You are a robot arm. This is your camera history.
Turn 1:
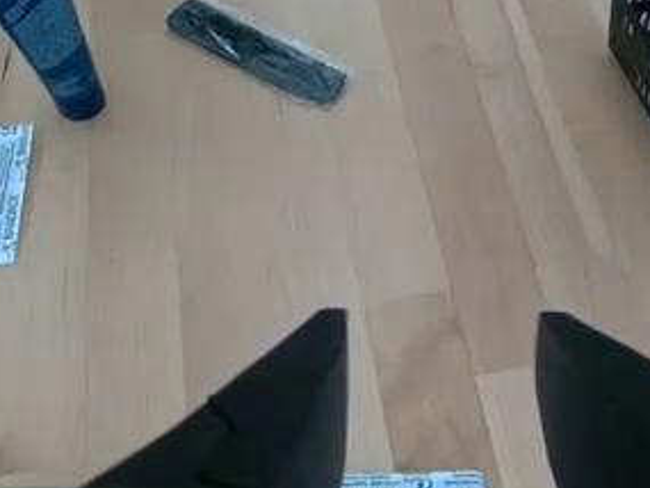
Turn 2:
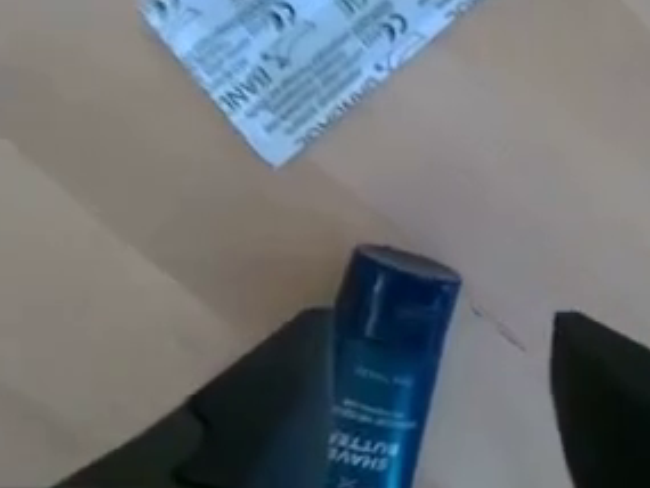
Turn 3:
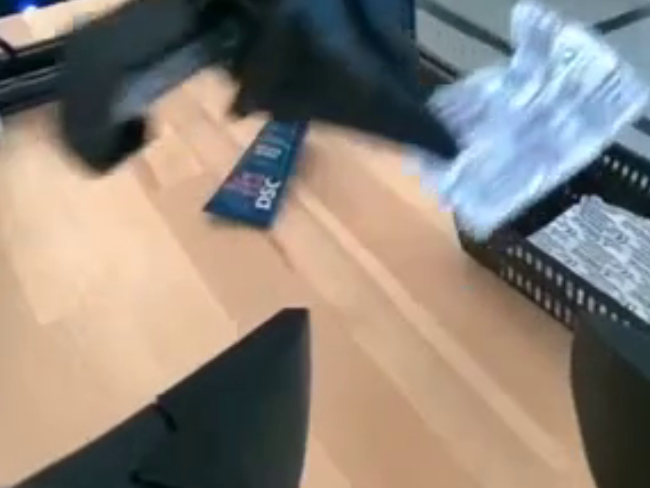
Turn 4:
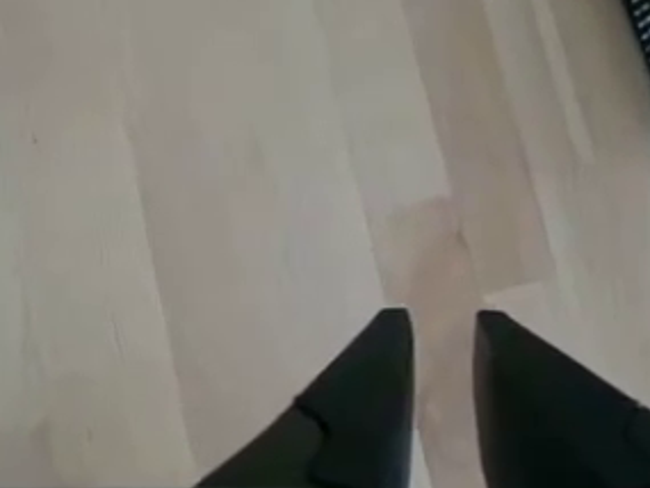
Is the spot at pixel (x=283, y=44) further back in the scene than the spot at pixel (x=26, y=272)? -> yes
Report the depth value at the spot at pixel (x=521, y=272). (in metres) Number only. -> 0.350
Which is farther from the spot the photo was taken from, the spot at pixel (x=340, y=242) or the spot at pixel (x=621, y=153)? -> spot at pixel (x=621, y=153)
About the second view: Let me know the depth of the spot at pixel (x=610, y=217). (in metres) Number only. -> 0.210
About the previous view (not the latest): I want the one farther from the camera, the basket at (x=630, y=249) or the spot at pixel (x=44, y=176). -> spot at pixel (x=44, y=176)
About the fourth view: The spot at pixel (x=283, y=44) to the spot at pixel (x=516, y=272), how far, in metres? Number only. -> 0.152
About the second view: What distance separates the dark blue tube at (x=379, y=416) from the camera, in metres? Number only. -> 0.177
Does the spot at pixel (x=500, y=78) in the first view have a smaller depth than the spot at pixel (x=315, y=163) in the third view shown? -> yes
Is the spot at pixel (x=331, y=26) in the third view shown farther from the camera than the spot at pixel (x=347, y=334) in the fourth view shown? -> no
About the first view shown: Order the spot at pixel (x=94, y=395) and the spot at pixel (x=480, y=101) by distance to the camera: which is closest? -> spot at pixel (x=94, y=395)
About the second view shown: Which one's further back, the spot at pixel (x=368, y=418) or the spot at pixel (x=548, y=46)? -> spot at pixel (x=548, y=46)
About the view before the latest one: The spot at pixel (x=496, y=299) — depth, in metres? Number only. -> 0.421
